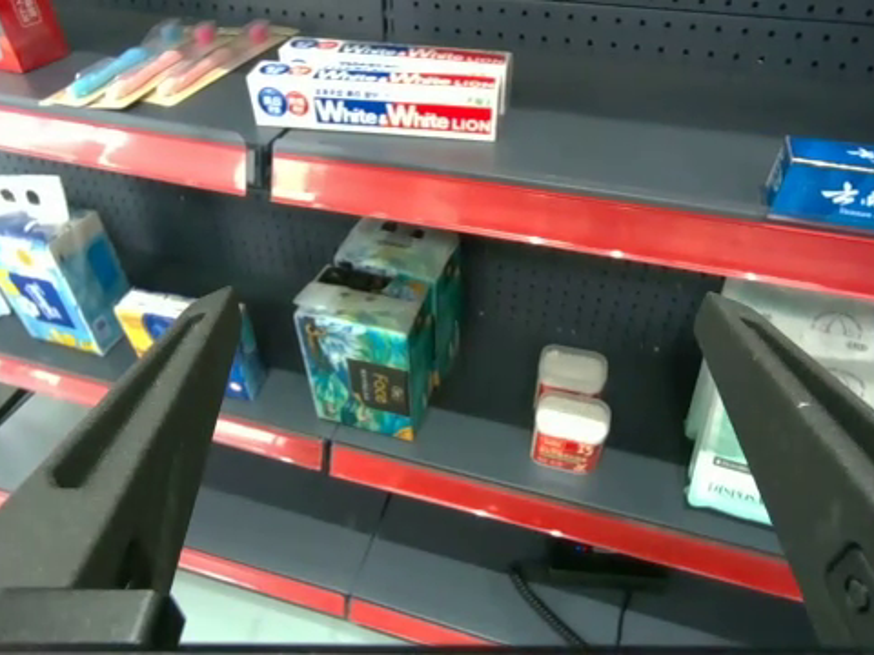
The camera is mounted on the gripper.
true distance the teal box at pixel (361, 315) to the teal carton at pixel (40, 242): 40.8 centimeters
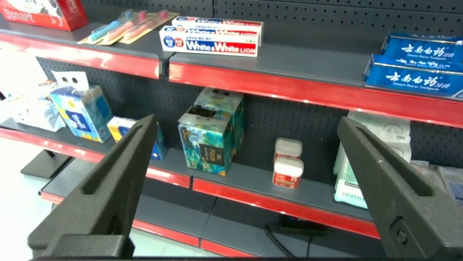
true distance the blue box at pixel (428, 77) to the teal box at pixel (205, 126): 46.3 centimeters
